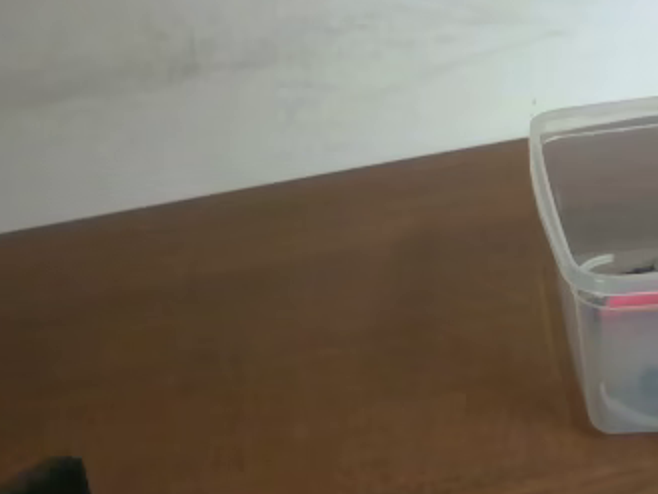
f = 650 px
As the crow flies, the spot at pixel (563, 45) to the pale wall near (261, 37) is 10in.
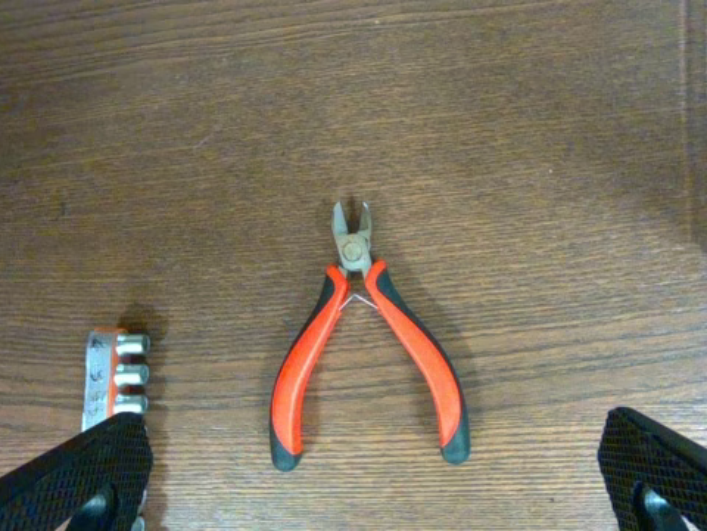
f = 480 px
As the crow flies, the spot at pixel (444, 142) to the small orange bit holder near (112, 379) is 7in.
